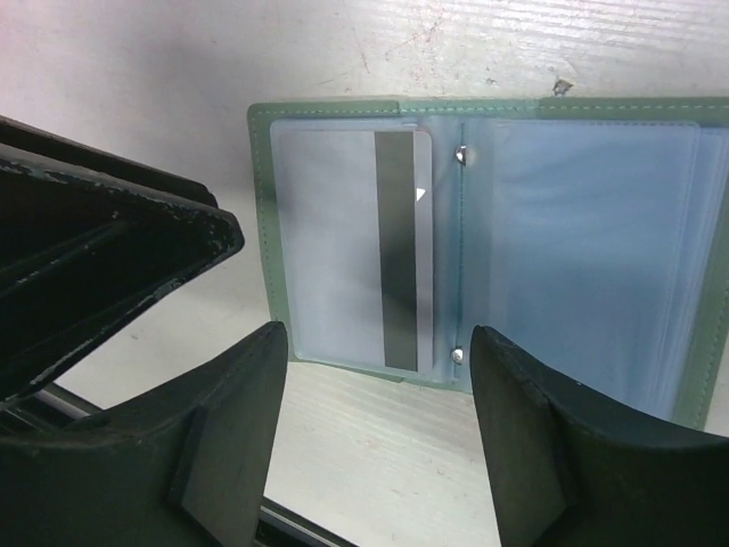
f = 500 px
pixel (321, 468) further than 0.1 m from cam
Write 1 for yes and 0 for no.
Answer: 1
please estimate depth for pixel (613, 48)
Report lengths in meters.
Answer: 0.130
How far into the scene is pixel (469, 293), counting from the camera, in meters?
Answer: 0.167
Camera-to-pixel (660, 198) range, in meters?
Answer: 0.132
How far off is pixel (439, 83) from whoever took this picture, in meters?
Answer: 0.154
How much distance separates the camera from pixel (682, 75), in meters?
Answer: 0.125
